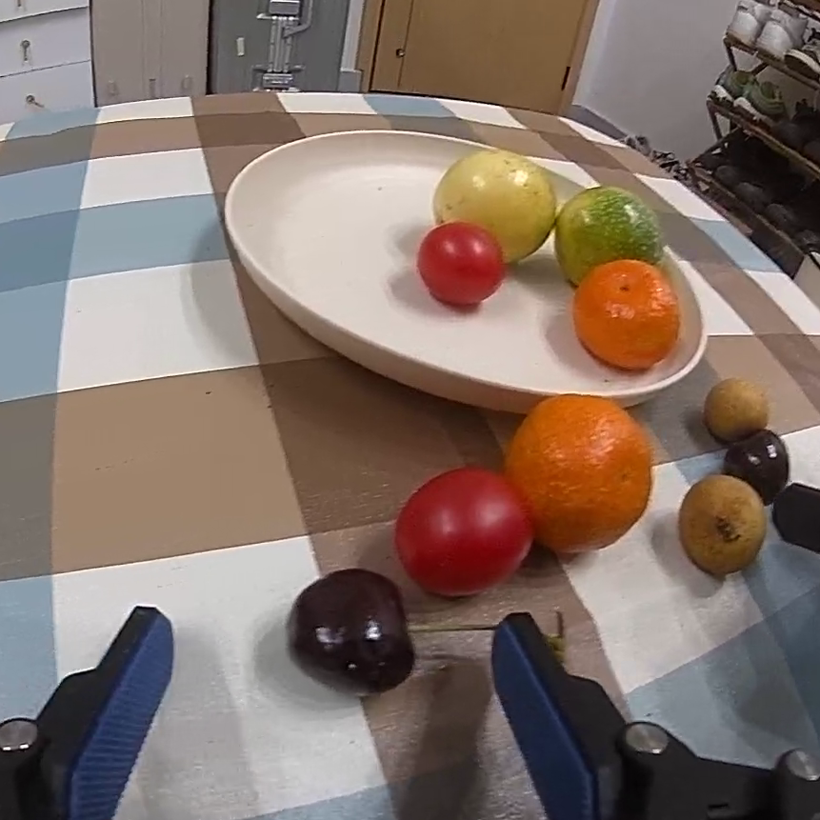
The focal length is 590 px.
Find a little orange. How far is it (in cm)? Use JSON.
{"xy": [626, 314], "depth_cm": 20.3}
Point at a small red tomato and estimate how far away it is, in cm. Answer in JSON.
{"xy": [459, 262], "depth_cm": 21.6}
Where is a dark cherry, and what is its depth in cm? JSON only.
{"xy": [350, 631], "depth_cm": 12.7}
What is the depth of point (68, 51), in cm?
120.6
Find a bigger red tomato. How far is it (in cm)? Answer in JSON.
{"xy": [464, 531], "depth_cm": 14.0}
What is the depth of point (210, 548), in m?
0.159
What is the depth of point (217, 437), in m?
0.184
